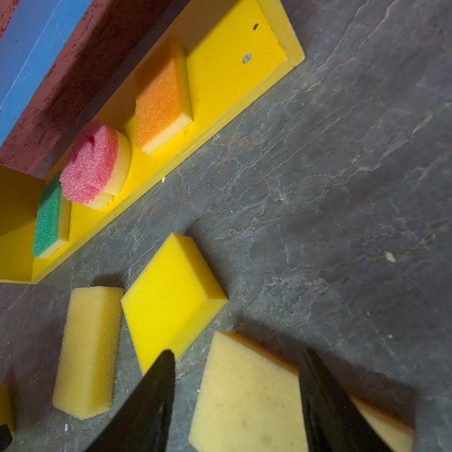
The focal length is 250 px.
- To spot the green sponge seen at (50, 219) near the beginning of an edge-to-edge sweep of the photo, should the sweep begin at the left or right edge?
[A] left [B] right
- A
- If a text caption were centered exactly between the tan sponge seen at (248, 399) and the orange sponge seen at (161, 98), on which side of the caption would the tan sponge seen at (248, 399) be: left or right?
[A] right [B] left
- A
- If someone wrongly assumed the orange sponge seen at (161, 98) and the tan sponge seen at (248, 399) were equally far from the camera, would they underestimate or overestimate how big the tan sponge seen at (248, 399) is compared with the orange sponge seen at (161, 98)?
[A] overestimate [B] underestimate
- A
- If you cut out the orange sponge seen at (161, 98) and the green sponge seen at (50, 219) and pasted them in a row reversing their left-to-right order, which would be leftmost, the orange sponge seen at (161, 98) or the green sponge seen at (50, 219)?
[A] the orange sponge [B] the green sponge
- A
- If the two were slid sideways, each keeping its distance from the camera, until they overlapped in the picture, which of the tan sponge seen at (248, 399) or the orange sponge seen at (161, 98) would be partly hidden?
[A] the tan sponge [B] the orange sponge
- B
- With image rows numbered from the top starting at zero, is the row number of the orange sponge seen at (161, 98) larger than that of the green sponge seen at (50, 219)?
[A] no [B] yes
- A
